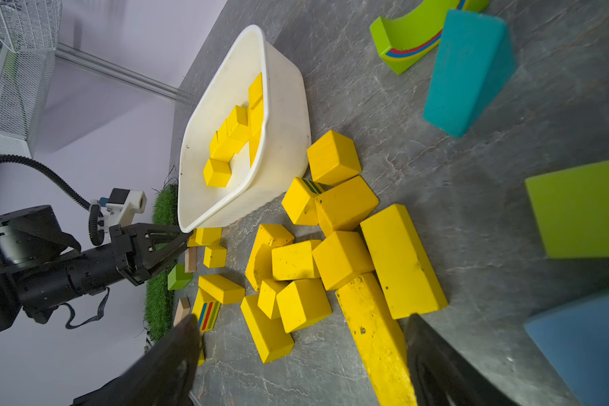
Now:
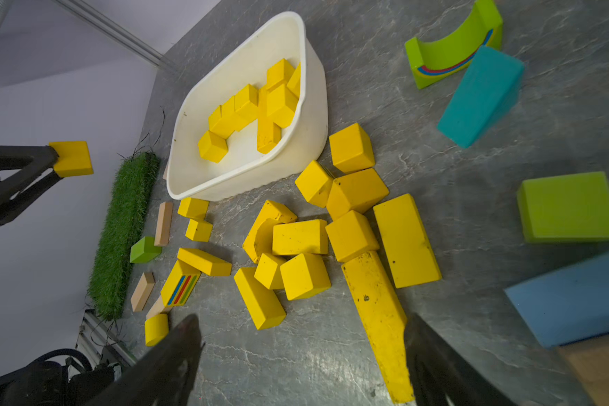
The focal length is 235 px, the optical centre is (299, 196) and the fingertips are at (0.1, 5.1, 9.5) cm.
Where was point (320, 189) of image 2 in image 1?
[305, 208]
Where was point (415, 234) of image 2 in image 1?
[406, 253]
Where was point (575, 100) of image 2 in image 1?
[601, 48]
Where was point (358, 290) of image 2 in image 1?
[354, 321]
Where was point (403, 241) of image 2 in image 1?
[394, 262]
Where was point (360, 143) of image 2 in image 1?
[335, 152]
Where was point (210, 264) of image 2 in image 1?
[222, 292]
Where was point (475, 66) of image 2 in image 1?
[447, 36]
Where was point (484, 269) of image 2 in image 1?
[498, 292]
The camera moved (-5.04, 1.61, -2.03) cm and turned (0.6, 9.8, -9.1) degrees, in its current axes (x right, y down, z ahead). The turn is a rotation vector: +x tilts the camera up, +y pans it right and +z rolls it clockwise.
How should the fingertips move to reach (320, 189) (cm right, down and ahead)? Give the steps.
In image 1: (305, 208)
Lens distortion: small
Without the rotation = (305, 208) rotated by (-0.6, -9.8, 9.1) degrees = (263, 208)
Shift in x = 263 - 320 = -57 px
Pixels from centre = 263 - 299 = -36 px
Depth = (focal length × move right - pixels from centre × move ahead) / shift = (235 × (-5.04) - (-36) × (-2.03)) / (-57) = (-1184.4 - 73.08) / (-57) = -1257.48 / (-57) = 22.1 cm
Right of the camera = (x - centre x) × depth / focal length = (320 - 299) × 22.1 / 235 = 2.0 cm
Down from the camera = (y - centre y) × depth / focal length = (189 - 196) × 22.1 / 235 = -0.7 cm
From the fingertips = (right, down, depth) - fingertips = (2.0, -0.7, 22.1) - (0.1, 5.1, 9.5) = (1.9, -5.8, 12.6) cm
If I closed now, would that point be between the fingertips? no
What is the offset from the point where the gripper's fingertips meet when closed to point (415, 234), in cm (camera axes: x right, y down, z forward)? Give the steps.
In image 1: (406, 253)
Lens distortion: small
Without the rotation = (406, 253) rotated by (-0.6, -9.8, 9.1) degrees = (351, 265)
Shift in x = 351 - 415 = -64 px
Pixels from centre = 351 - 299 = 52 px
Depth = (focal length × move right - pixels from centre × move ahead) / shift = (235 × (-5.04) - 52 × (-2.03)) / (-64) = (-1184.4 - (-105.56)) / (-64) = -1078.84 / (-64) = 16.9 cm
Right of the camera ≈ 8.4 cm
Down from the camera ≈ 2.5 cm
From the fingertips = (right, down, depth) - fingertips = (8.4, 2.5, 16.9) - (0.1, 5.1, 9.5) = (8.3, -2.6, 7.4) cm
If I closed now, would that point be between the fingertips? no
